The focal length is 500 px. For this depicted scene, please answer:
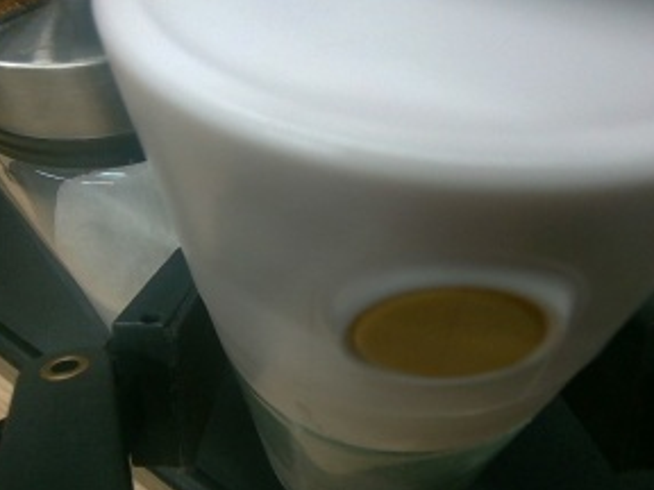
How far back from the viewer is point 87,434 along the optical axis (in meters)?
0.053

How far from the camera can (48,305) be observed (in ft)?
0.610

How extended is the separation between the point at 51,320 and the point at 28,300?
0.014 m

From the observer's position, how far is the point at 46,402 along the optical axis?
57 millimetres

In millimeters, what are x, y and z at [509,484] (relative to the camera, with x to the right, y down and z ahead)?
(52, 69, 141)

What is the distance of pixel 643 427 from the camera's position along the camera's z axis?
7.5 centimetres

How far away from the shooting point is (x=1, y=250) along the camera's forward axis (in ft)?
0.654

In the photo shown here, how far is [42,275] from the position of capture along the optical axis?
19.3cm

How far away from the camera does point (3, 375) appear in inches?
7.01

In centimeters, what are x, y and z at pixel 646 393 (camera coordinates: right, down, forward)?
(4.8, 2.2, 7.3)

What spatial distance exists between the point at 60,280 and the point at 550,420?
0.183 m

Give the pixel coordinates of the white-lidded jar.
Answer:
(448, 291)

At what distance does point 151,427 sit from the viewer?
2.84 inches
